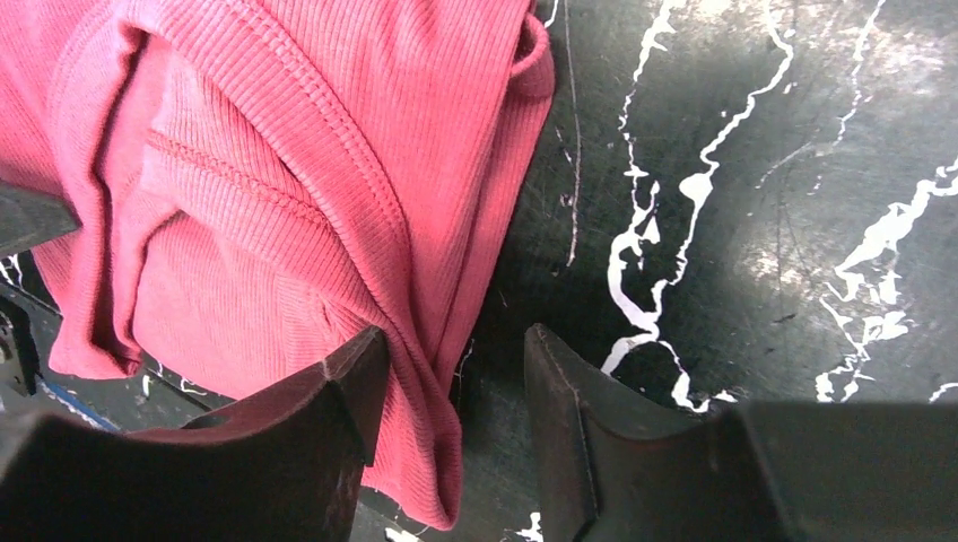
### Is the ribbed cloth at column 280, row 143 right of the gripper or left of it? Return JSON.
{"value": "left"}

